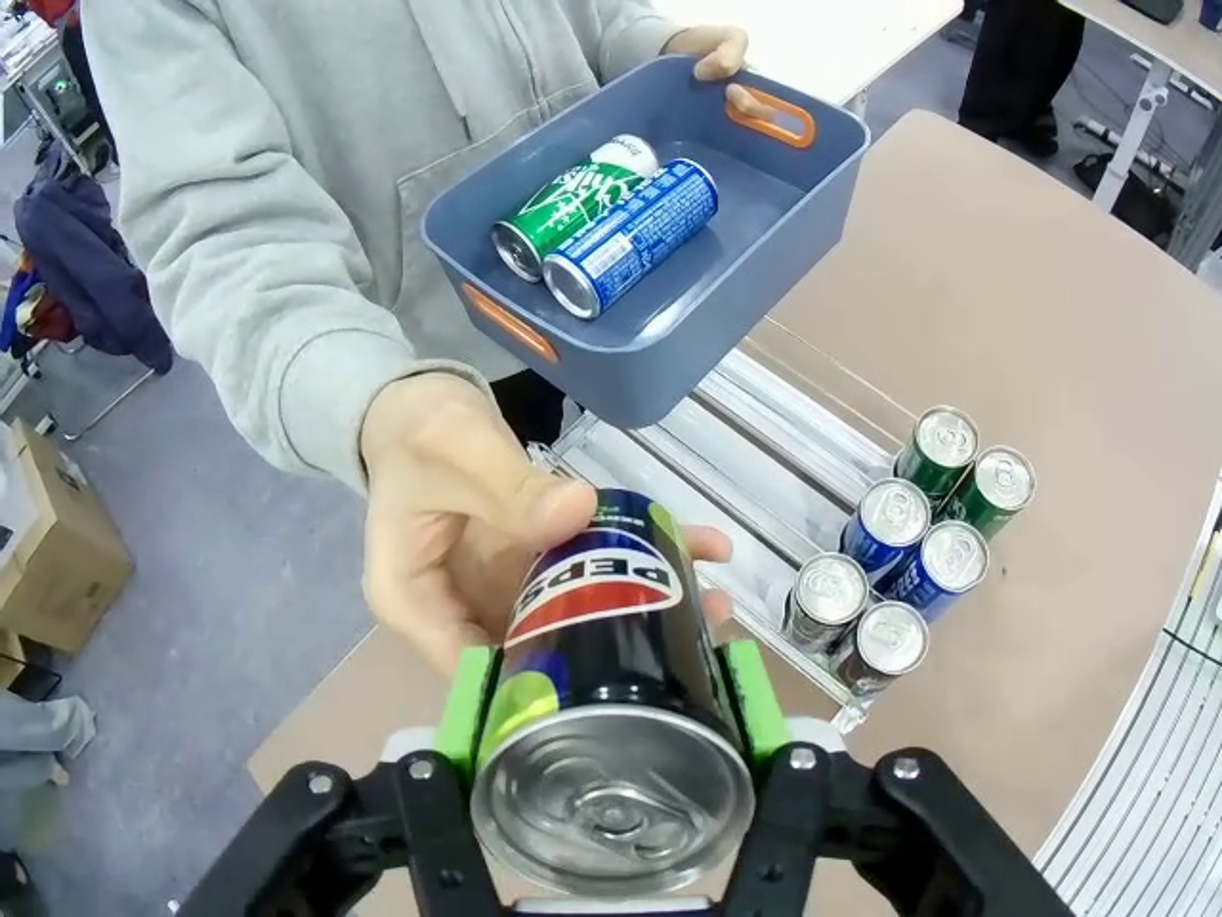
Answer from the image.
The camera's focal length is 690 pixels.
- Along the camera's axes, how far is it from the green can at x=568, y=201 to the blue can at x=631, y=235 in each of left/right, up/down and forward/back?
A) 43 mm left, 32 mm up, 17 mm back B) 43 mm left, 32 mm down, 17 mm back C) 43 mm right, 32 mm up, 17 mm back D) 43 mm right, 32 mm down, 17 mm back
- D
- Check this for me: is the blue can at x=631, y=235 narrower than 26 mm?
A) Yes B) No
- B
